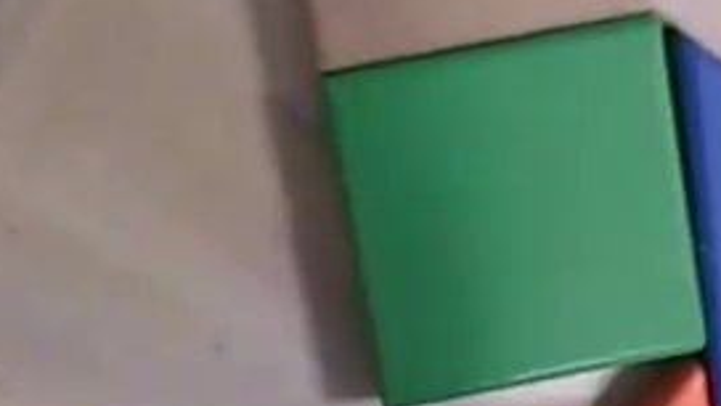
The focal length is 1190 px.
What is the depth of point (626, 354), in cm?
12.5
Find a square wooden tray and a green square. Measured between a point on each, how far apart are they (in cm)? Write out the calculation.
Square wooden tray: at (43, 354), depth ≈ 13.0 cm
Green square: at (507, 168), depth ≈ 12.1 cm
Offset across the image ≈ 5.3 cm
Depth offset = 13.0 − 12.1 = 0.9 cm
Total distance = √(offset across the image² + depth offset²) = √(5.3² + 0.9²) = 5.4 cm
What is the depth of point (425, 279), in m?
0.122
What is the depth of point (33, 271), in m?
0.128
